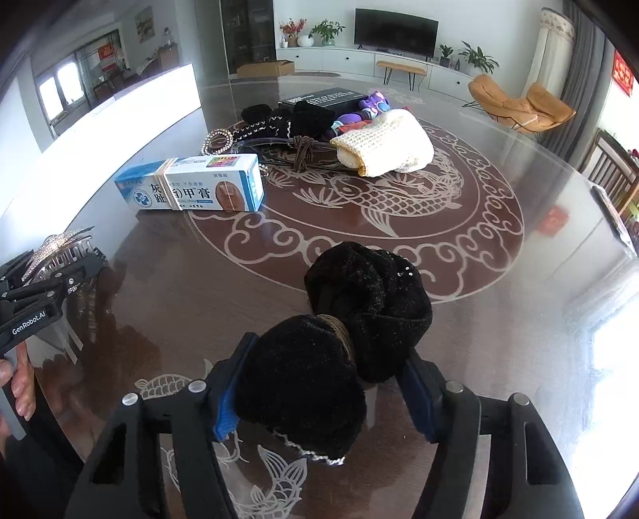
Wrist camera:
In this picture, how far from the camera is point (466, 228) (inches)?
7.3
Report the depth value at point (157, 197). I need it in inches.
7.1
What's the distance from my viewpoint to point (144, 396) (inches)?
4.3
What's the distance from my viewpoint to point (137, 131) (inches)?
9.5
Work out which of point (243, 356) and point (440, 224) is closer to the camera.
point (243, 356)
